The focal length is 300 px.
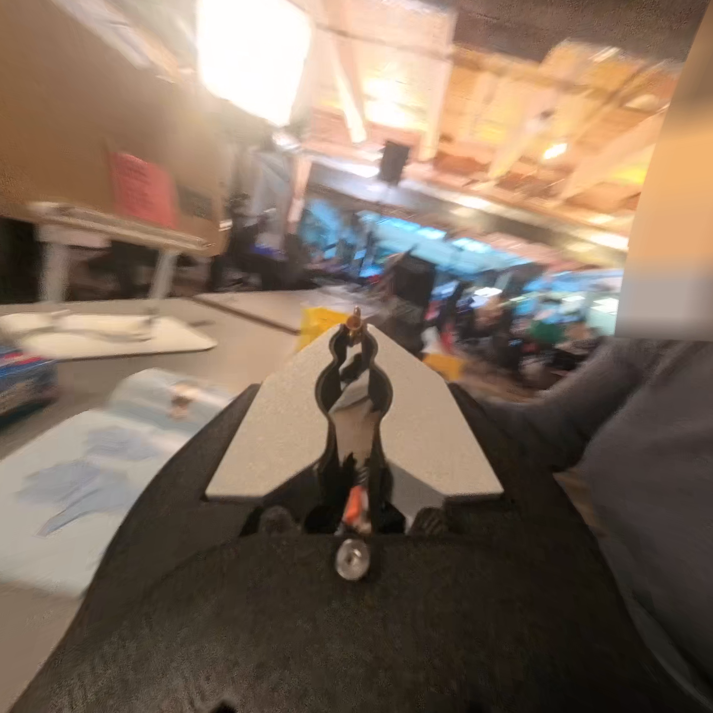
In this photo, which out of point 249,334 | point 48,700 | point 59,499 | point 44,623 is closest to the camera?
point 48,700

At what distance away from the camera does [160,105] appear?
0.440m

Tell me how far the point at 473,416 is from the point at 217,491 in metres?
0.067

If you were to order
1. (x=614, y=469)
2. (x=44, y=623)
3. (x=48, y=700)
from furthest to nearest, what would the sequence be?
(x=614, y=469) > (x=44, y=623) > (x=48, y=700)

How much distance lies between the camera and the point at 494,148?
435.6 centimetres

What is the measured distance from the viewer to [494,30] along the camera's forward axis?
2013 mm

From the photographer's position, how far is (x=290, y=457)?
0.235 ft

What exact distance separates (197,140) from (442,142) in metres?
5.258

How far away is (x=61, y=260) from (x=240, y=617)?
1.683 ft

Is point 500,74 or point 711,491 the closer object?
point 711,491

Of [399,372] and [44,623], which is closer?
[399,372]

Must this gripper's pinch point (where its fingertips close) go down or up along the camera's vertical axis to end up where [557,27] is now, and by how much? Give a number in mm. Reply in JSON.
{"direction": "up", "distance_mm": 2066}

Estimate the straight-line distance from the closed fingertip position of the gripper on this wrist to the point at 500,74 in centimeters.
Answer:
436.9

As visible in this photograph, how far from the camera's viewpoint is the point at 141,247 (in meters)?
2.453

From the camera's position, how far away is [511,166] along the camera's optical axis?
14.757 feet

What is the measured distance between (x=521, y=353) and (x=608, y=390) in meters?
4.960

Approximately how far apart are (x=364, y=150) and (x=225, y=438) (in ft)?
19.170

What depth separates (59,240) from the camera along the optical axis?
366 mm

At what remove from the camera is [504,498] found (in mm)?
64

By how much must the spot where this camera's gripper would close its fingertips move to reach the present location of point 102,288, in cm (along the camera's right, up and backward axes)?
(-238.5, 62.2, -265.8)

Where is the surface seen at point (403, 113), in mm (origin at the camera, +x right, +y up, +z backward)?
(659, 3384, -4164)

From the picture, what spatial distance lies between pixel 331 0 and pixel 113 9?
8.431ft

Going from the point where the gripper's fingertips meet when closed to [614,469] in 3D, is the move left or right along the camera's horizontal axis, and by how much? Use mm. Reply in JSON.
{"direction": "right", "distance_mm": 263}

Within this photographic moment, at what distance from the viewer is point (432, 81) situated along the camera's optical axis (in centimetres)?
345.8

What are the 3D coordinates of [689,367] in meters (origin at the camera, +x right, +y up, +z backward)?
(0.313, -0.010, -0.281)

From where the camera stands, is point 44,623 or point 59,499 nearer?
point 44,623

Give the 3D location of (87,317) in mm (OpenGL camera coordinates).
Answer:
(-429, 62, -476)
